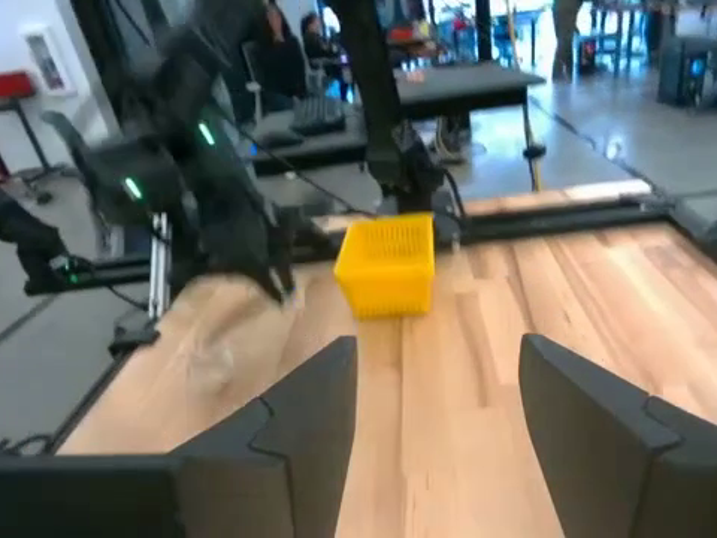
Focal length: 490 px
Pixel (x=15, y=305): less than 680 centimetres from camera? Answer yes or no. yes
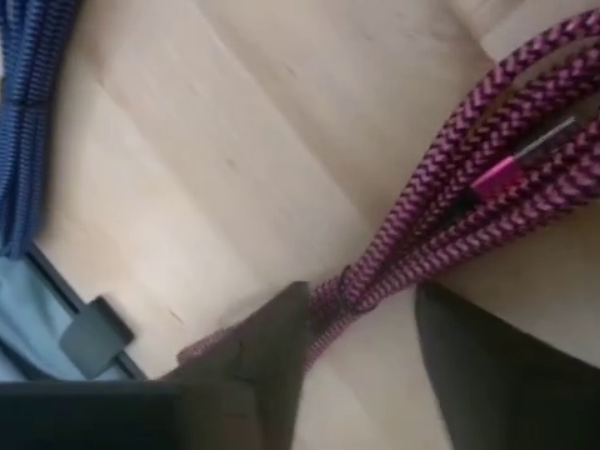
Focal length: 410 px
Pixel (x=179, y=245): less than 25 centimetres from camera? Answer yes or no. yes
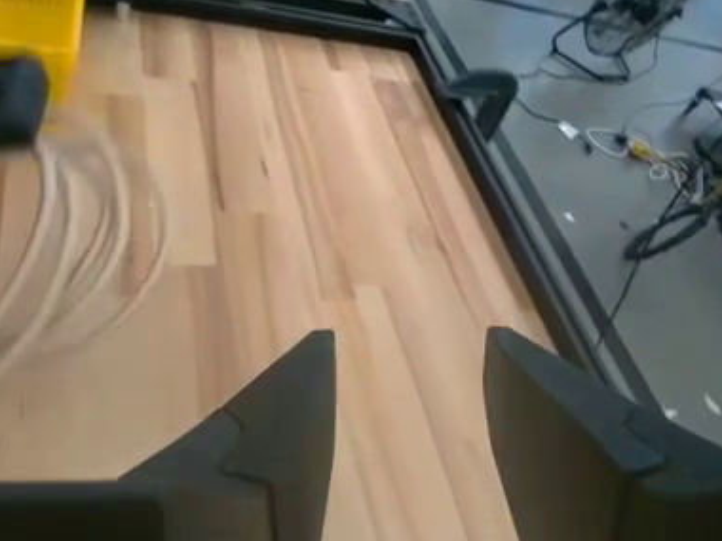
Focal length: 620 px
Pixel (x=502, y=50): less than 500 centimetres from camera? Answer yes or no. yes
